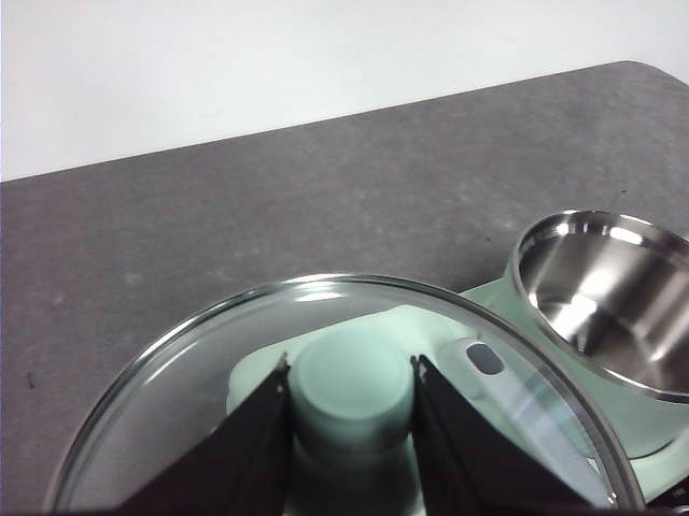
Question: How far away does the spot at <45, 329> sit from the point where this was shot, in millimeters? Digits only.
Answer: 424

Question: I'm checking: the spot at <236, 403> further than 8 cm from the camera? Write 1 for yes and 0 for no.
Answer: 1

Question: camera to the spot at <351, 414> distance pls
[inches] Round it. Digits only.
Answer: 4

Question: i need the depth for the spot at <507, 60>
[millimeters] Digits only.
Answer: 773

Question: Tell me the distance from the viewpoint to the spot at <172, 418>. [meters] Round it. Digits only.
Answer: 0.16

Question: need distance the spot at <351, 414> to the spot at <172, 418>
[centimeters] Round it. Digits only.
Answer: 8

